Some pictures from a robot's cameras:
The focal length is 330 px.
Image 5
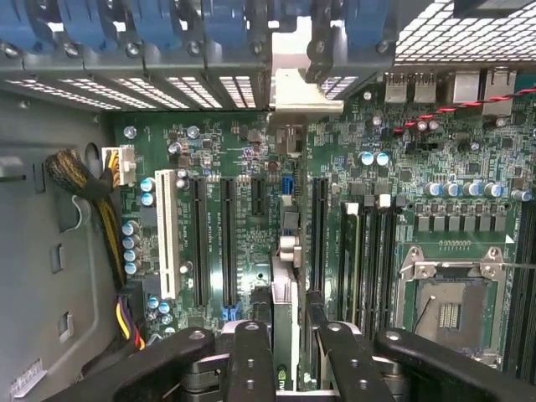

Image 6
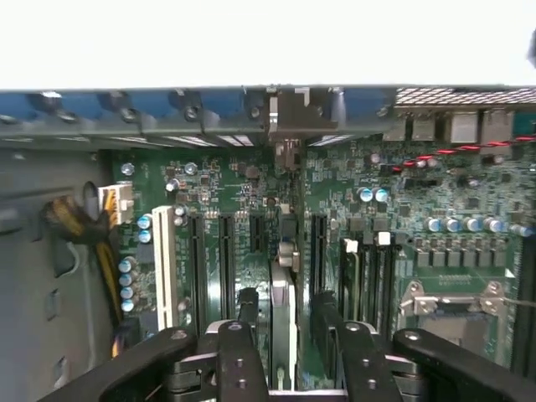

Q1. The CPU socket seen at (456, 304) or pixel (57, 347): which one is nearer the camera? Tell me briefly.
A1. Pixel (57, 347) is in front.

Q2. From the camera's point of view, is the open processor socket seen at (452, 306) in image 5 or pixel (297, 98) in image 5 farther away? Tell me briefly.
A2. The open processor socket seen at (452, 306) in image 5, by depth.

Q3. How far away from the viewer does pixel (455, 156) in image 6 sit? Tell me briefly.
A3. Looks like 8.5 inches.

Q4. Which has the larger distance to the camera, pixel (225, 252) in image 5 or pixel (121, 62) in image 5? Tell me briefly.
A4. Pixel (225, 252) in image 5, I'd say.

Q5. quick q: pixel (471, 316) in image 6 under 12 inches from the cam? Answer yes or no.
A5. yes

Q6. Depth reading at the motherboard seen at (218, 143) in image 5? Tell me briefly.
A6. I'd estimate 8.6 inches.

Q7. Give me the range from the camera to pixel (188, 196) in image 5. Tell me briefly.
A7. Pixel (188, 196) in image 5 sits about 8.8 inches away.

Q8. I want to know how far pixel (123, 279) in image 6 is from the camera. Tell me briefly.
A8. Pixel (123, 279) in image 6 sits about 8.6 inches away.

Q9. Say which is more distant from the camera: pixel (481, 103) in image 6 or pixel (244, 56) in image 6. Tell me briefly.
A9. pixel (481, 103) in image 6

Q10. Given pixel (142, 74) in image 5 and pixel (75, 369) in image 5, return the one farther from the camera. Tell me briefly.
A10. Pixel (75, 369) in image 5, it's more distant.

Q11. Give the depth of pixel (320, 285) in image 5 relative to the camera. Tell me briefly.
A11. Maybe 9.0 inches.

